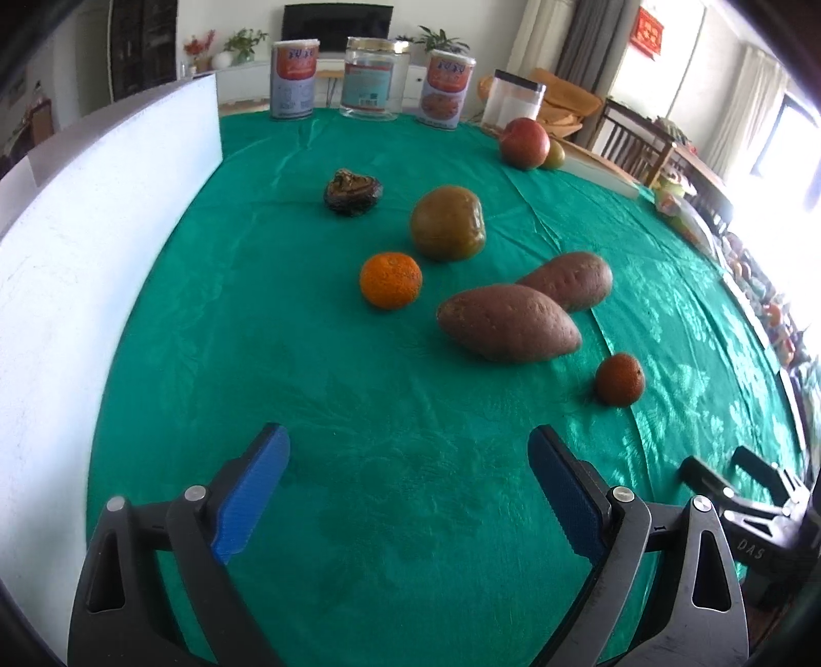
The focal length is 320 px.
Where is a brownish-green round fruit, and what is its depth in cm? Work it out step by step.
Pixel: (446, 221)
Opposite edges: (410, 229), (483, 217)
Size in the image = √((483 - 410)² + (229 - 217)²) = 74 px
Physical size ≈ 4.3 cm
Distance = focal length · physical size / size in the image = 320 · 4.3 / 74 = 18.6 cm
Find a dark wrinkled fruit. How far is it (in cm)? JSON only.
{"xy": [352, 195], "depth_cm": 19.6}
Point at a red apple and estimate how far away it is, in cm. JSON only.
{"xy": [523, 142], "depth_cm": 30.0}
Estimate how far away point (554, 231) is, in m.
0.257
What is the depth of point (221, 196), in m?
0.208
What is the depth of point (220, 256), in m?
0.170
